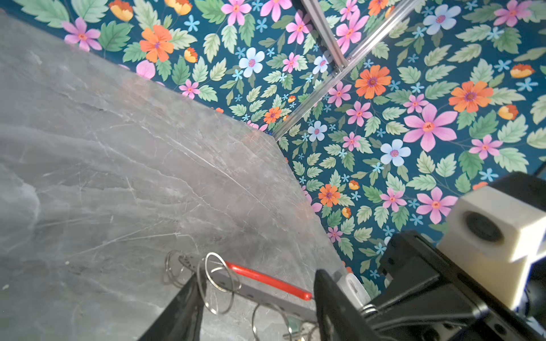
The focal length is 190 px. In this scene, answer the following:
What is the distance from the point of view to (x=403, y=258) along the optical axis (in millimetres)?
181

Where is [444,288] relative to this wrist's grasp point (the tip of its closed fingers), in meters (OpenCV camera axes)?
(0.139, 0.031, 0.050)

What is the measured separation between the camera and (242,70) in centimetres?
62.1

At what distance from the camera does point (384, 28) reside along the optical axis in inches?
27.95

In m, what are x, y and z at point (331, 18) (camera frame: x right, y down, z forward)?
(0.222, -0.460, 0.607)

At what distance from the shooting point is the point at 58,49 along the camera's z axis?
34.4 cm

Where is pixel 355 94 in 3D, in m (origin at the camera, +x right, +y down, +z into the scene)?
(0.377, -0.296, 0.768)

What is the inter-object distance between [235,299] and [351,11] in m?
0.821

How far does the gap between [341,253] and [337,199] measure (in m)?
0.193

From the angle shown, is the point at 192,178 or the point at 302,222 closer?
the point at 192,178

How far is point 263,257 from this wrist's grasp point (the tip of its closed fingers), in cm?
33.9

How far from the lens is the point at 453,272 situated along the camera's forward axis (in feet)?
0.502

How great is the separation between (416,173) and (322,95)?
1.498 feet

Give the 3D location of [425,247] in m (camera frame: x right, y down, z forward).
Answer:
(0.149, 0.064, 0.173)

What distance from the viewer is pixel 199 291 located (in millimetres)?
82

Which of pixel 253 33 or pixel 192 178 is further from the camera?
pixel 253 33

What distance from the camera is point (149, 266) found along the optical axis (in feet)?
0.834

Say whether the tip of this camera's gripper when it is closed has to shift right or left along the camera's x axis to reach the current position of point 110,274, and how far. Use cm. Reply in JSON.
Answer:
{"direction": "left", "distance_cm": 17.5}

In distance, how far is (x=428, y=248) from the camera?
0.565 ft

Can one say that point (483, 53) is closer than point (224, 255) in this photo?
No

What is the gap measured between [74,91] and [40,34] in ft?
0.421

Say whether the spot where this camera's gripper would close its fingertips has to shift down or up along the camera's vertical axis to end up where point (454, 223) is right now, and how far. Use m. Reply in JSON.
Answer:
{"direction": "up", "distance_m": 0.018}

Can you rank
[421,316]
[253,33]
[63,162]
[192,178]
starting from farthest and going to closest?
1. [253,33]
2. [192,178]
3. [63,162]
4. [421,316]

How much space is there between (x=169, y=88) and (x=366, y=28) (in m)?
0.720

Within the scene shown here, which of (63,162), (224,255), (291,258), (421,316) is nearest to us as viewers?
(421,316)

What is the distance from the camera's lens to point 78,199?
0.240 m

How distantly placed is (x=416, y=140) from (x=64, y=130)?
87.7 centimetres
